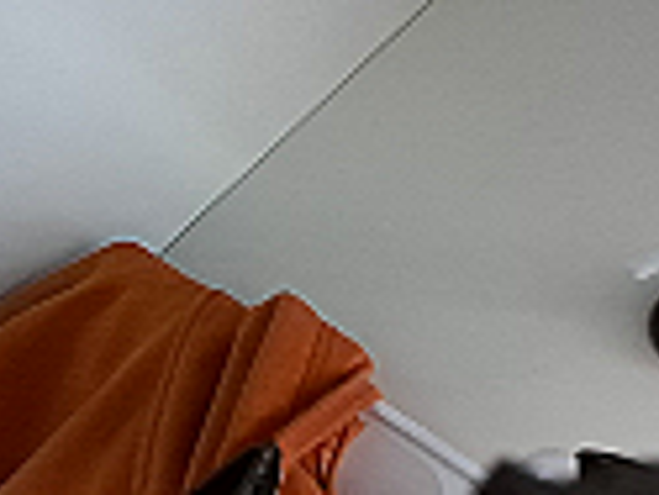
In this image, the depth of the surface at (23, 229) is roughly 10.8 inches.
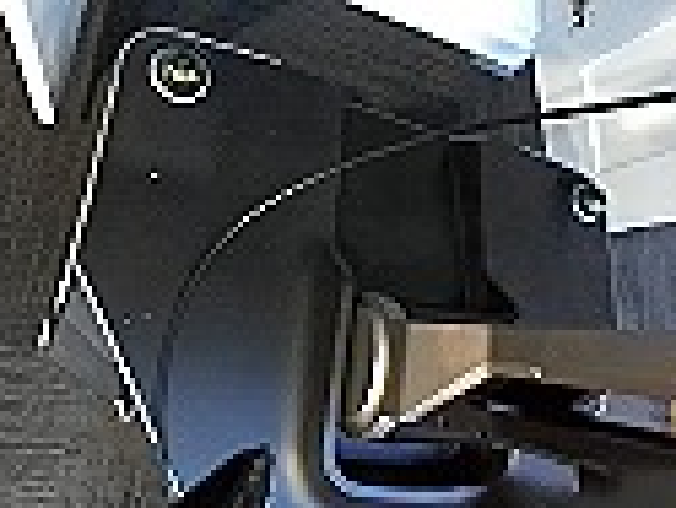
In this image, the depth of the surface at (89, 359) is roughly 16.4 inches.
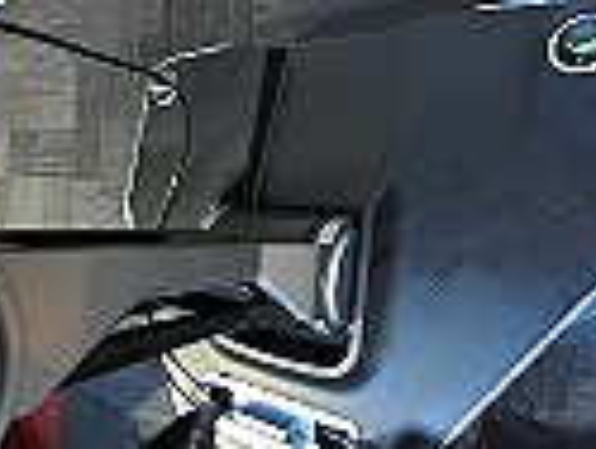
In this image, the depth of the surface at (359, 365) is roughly 18.0 inches.
